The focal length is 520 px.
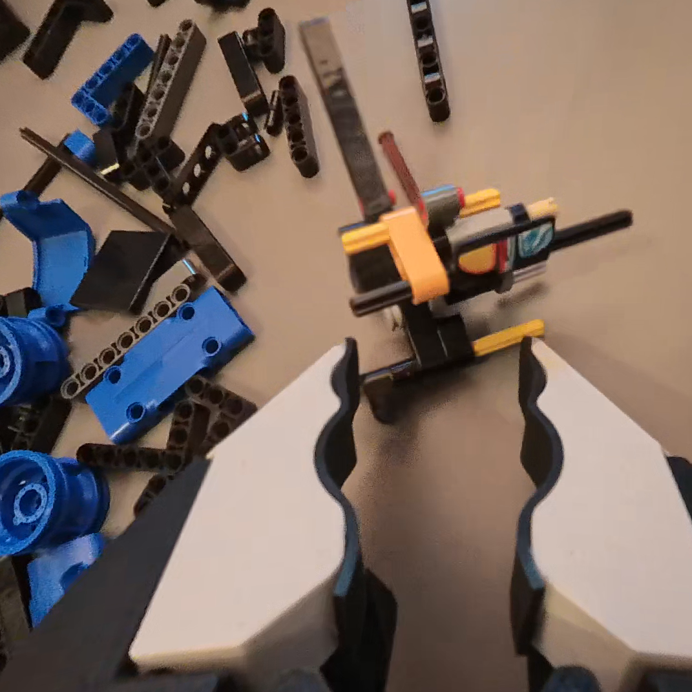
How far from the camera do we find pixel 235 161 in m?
0.205

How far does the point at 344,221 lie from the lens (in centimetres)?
18.6

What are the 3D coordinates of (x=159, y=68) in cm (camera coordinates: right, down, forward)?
(-6.9, -10.8, 23.9)

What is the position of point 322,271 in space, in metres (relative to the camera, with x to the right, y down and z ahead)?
(-0.005, -0.023, 0.183)

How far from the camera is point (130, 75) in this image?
0.808 ft

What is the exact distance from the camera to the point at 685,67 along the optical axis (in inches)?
6.24

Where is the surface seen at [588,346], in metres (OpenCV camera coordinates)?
(0.071, 0.001, 0.140)

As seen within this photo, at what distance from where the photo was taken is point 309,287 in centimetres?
18.3

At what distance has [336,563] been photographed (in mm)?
71

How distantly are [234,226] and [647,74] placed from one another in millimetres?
148

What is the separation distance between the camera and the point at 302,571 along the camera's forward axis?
7.1 cm

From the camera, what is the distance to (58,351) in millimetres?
200

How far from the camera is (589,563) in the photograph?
0.065 meters
